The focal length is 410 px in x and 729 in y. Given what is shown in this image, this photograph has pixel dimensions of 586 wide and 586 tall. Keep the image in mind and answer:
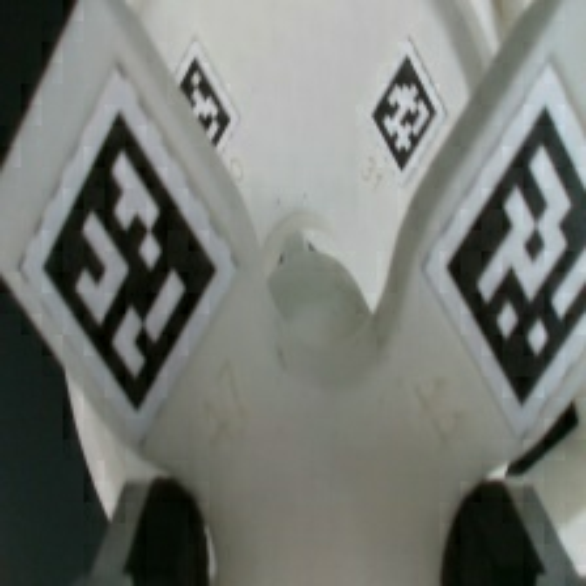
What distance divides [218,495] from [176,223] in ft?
0.095

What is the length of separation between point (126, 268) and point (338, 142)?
0.130 m

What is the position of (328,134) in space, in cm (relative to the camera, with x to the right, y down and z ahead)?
(1.4, -3.8, 18.0)

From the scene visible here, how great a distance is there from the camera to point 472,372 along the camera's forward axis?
6.7 cm

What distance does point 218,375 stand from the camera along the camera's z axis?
6.8 cm

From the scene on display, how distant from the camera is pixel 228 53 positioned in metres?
0.174

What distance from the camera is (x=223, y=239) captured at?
0.063 metres

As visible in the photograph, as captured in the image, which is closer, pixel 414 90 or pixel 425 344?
pixel 425 344

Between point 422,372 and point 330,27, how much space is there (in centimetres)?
12.8

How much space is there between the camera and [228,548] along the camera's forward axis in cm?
7.6

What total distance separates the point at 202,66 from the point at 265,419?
5.02 inches

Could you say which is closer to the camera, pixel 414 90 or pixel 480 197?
pixel 480 197

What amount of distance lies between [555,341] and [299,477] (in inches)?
1.70

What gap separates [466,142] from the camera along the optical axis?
6.2 cm

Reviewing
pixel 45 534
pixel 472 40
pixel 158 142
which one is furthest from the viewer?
pixel 45 534

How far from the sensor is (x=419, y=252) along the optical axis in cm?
6.3

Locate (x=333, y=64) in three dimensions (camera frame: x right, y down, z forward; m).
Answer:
(0.016, -0.054, 0.177)

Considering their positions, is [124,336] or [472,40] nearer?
[124,336]

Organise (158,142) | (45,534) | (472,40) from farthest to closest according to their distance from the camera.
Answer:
1. (45,534)
2. (472,40)
3. (158,142)

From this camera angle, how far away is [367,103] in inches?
7.05

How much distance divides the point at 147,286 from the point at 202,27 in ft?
0.411

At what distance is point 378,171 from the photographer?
0.183m

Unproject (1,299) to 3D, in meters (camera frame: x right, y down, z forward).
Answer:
(-0.132, 0.003, 0.185)
